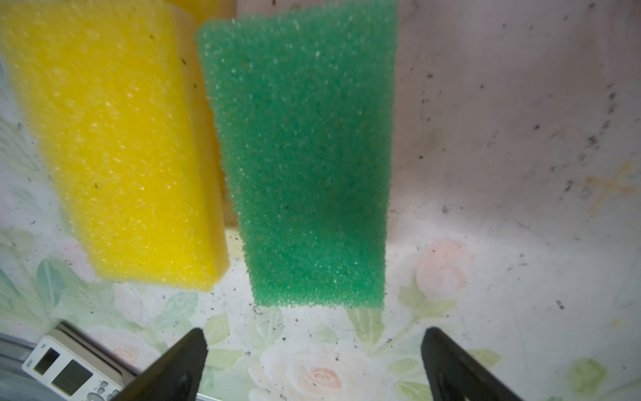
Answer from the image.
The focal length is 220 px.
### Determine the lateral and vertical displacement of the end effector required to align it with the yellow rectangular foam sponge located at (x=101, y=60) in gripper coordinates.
0.079 meters left, 0.097 meters up

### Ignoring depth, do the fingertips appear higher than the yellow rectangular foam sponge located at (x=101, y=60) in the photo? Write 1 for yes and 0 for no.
0

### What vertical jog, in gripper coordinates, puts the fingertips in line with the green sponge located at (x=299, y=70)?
0.093 meters up

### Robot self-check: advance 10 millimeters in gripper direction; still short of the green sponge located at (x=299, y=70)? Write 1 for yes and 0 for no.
1

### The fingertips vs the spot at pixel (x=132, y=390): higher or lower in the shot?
Higher

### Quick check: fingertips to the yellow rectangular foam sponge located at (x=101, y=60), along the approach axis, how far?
Roughly 0.032 meters

